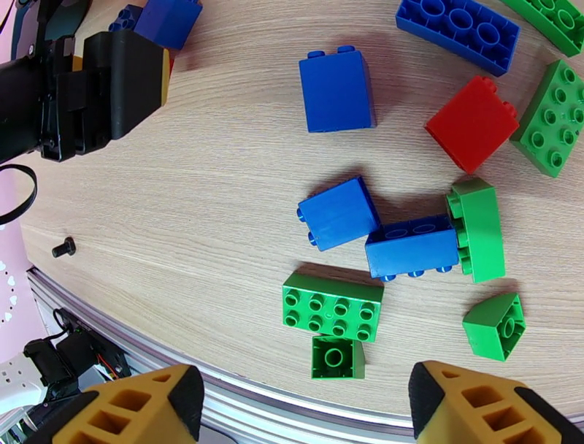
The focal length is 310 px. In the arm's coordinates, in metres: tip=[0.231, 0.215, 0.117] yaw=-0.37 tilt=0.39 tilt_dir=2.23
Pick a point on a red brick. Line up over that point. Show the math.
Red brick: pixel (473, 123)
Going straight down, the gripper lands at: (364, 262)
Offset right in the picture ≈ 0.055 m
Offset up in the picture ≈ 0.086 m
Picture right, in the arm's axes = (cos(yaw), sin(yaw)) = (cos(-0.37), sin(-0.37)) = (0.932, -0.362)
Picture up, in the arm's axes = (-sin(yaw), cos(yaw)) = (0.362, 0.932)
Move = offset right · picture right + offset up · picture up = 0.055 · (0.932, -0.362) + 0.086 · (0.362, 0.932) = (0.082, 0.060) m
Target = tip + move = (0.231, 0.215) + (0.082, 0.060) = (0.313, 0.275) m
Length of the move = √(0.082² + 0.060²) = 0.102 m
Lined up to begin with (within 0.02 m)? 0.102 ≥ 0.02, so no
